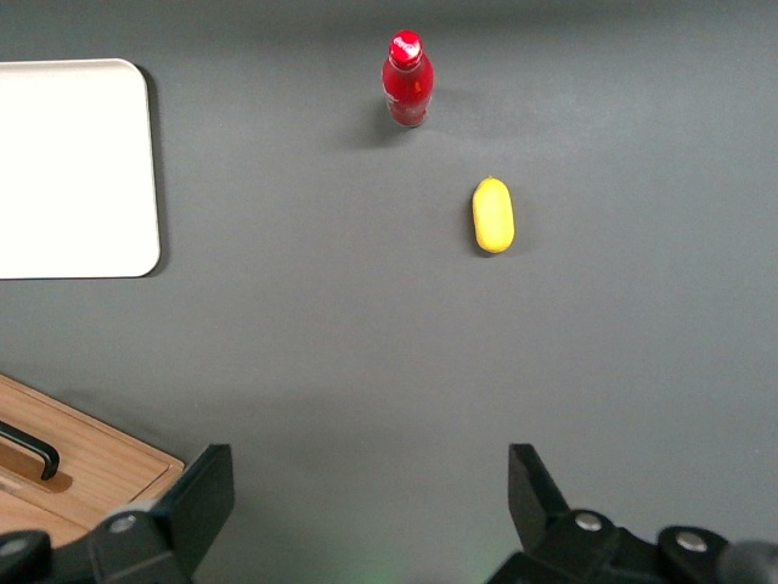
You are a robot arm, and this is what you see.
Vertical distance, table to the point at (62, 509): 5.1 in
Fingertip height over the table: 17.4 in
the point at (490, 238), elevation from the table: 1.6 in
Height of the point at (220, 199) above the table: 0.0 in
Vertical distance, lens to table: 23.2 in
